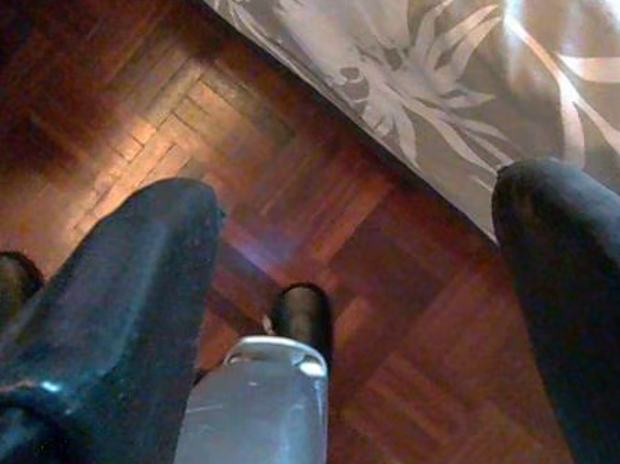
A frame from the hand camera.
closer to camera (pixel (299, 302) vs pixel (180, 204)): Pixel (180, 204)
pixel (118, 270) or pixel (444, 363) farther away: Pixel (444, 363)
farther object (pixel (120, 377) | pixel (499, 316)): Pixel (499, 316)
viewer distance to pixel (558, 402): 7.8 centimetres
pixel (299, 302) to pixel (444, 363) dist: 19.5 centimetres
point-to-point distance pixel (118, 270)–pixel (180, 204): 2.0 centimetres
